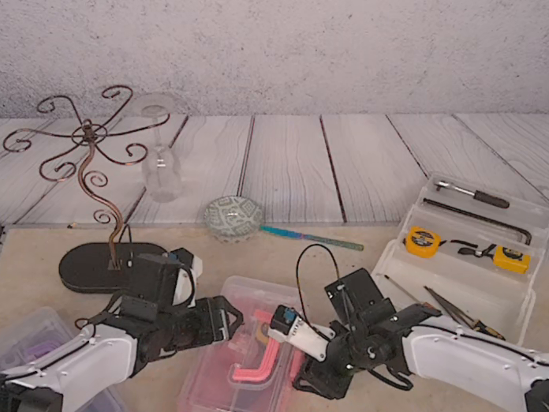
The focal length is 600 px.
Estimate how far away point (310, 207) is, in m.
1.243
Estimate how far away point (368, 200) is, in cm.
122.6
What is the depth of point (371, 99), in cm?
105.8
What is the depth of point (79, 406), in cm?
58.2
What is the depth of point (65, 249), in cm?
119.0
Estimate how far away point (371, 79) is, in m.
1.026
